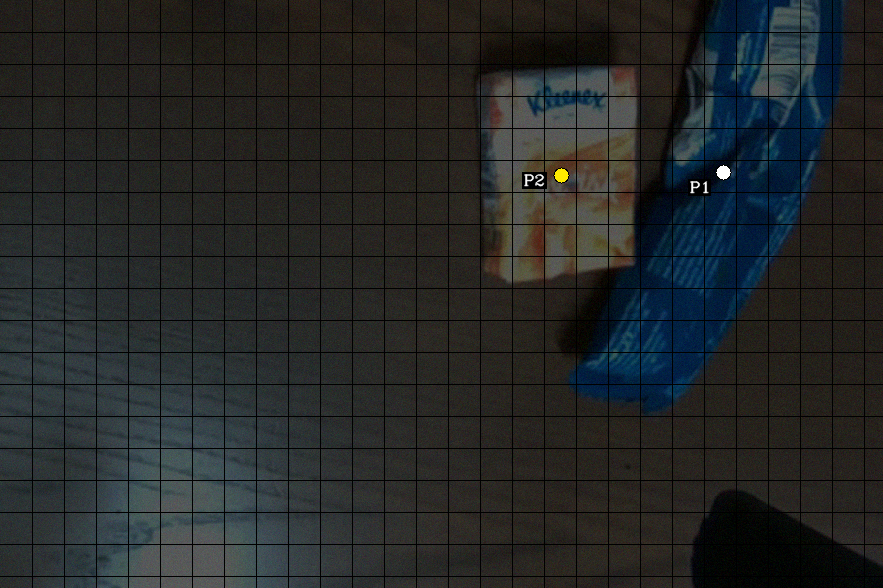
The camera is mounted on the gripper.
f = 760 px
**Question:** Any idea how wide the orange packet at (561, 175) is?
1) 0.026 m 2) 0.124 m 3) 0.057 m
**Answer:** 3

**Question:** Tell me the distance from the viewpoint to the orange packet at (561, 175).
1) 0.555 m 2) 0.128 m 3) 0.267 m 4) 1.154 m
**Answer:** 3

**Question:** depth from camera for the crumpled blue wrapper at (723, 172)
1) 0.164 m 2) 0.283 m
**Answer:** 2

